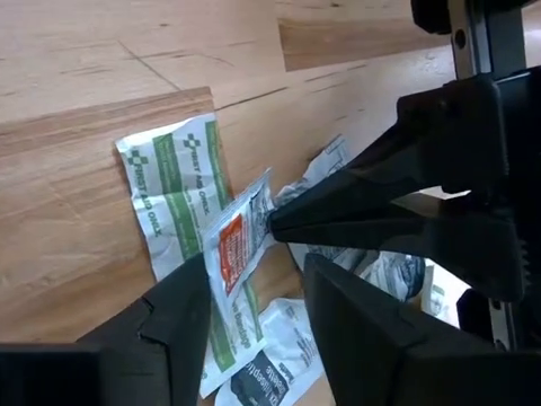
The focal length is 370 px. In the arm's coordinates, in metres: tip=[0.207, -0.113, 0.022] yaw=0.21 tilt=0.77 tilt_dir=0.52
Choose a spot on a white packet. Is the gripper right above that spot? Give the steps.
White packet: at (237, 236)
Spot straight below the gripper: (214, 256)
Gap right in the image: about 0.011 m
Gap up in the image: about 0.005 m
Image right, in the arm's axes = (cos(yaw), sin(yaw)) = (cos(0.21), sin(0.21)) = (0.978, 0.208)
Image up, in the arm's axes = (-sin(yaw), cos(yaw)) = (-0.208, 0.978)
Move = gap right * image right + gap up * image up = 0.011 * (0.978, 0.208) + 0.005 * (-0.208, 0.978) = (0.010, 0.007) m
Goal = tip + move = (0.207, -0.113) + (0.010, 0.007) = (0.217, -0.106) m
Length of the move = sqrt(0.010^2 + 0.007^2) = 0.012 m
Lined up (within 0.02 m)? 0.012 < 0.02, so yes
